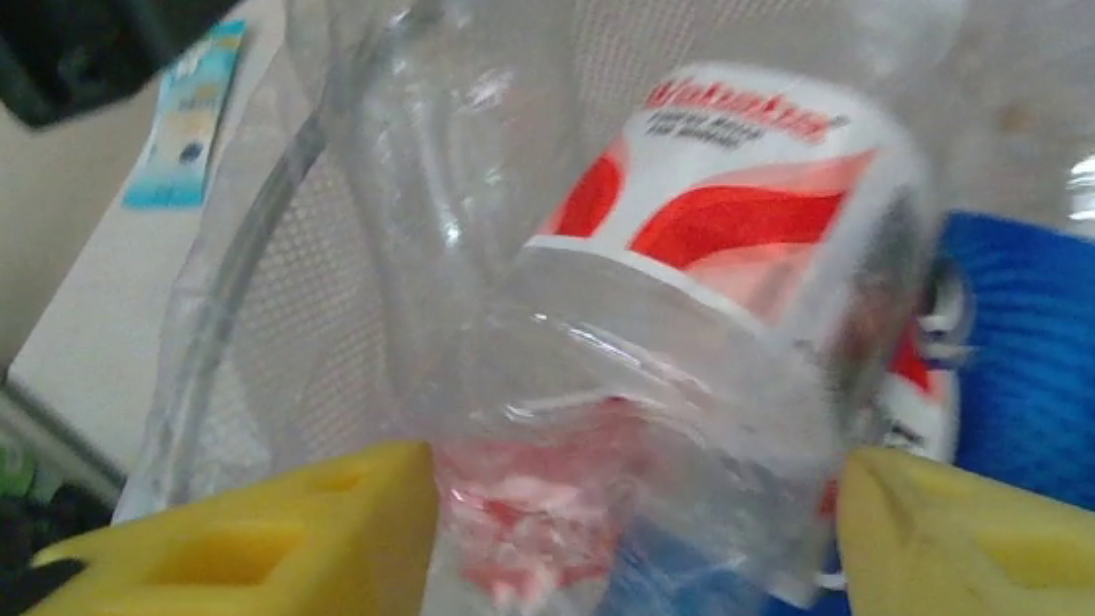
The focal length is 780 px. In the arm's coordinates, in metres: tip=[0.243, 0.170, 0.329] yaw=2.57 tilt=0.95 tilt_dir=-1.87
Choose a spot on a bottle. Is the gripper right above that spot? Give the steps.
Bottle: at (667, 370)
Spot straight below the gripper: (707, 499)
Error right in the picture ≈ -0.002 m
Error up in the picture ≈ 0.019 m
Picture right, in the arm's axes = (cos(yaw), sin(yaw)) = (cos(2.57), sin(2.57)) = (-0.841, 0.541)
Picture up, in the arm's axes = (-sin(yaw), cos(yaw)) = (-0.541, -0.841)
Move = error right × picture right + error up × picture up = -0.002 × (-0.841, 0.541) + 0.019 × (-0.541, -0.841) = (-0.009, -0.017) m
New position = tip + move = (0.243, 0.170) + (-0.009, -0.017) = (0.234, 0.153) m
Distance to move = √((-0.009)² + (-0.017)²) = 0.019 m
Lined up (within 0.02 m)? 0.019 < 0.02, so yes
